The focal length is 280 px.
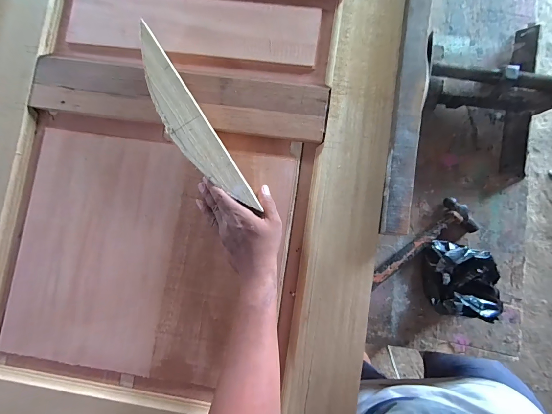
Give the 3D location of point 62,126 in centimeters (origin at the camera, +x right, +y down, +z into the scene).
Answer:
(-39.0, -14.6, 52.0)

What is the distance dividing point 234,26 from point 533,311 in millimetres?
1768

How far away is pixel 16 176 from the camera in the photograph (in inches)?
20.50

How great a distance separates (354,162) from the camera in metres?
0.48

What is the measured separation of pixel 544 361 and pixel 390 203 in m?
1.56

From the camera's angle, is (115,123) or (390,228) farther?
(115,123)

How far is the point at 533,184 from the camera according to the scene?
1421 millimetres

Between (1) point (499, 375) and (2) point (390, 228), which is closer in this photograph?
(2) point (390, 228)

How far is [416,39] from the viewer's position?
0.47 meters

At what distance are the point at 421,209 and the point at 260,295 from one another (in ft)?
1.21

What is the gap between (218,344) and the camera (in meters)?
0.48

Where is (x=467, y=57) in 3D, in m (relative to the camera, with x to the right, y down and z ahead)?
(0.396, -0.308, 0.588)

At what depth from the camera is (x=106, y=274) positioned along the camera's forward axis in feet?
1.62

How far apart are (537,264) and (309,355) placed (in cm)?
151.0

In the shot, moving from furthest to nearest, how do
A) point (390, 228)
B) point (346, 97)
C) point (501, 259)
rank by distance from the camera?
point (501, 259), point (346, 97), point (390, 228)

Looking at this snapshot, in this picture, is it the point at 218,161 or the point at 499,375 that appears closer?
the point at 218,161

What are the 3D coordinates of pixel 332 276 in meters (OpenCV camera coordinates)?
(0.093, 0.114, 0.469)

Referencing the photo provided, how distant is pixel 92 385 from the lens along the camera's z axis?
0.48 m

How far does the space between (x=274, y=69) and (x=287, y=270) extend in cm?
35.9

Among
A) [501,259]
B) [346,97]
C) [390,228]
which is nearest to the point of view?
[390,228]

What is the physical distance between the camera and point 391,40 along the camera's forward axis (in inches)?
19.70

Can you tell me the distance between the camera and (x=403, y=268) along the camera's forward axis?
56.0 centimetres

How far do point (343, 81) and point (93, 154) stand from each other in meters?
0.46
